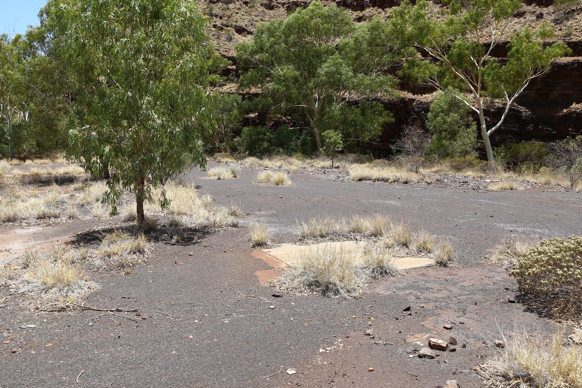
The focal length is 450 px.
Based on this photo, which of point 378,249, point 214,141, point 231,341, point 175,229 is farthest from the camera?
point 214,141

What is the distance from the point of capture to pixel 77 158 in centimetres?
850

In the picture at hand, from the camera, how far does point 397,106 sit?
106 feet

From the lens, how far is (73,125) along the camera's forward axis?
10874 mm

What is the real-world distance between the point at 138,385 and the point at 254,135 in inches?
1246

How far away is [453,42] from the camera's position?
88.3ft

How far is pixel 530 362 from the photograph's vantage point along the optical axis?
3.52m

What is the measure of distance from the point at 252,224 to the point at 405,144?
19139mm

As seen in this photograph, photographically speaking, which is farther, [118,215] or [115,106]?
[118,215]

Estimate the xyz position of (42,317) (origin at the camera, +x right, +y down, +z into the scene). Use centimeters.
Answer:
(-282, 140, 510)

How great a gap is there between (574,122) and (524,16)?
12106mm

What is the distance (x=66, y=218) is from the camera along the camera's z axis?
11.2 metres

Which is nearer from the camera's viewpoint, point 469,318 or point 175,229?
point 469,318

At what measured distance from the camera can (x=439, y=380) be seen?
12.3ft

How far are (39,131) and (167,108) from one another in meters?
17.8

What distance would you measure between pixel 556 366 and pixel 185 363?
308 centimetres

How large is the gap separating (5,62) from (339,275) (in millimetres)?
33450

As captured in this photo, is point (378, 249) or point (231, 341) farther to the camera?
point (378, 249)

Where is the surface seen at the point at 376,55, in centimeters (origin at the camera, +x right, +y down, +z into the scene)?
(612, -988, 3220)

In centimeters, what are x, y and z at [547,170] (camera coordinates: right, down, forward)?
(1177, -106, 2045)

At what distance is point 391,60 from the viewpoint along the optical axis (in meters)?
31.9

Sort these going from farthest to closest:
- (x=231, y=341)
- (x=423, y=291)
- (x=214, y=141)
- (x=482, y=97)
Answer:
(x=214, y=141) > (x=482, y=97) > (x=423, y=291) > (x=231, y=341)

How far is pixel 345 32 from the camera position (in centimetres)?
3267
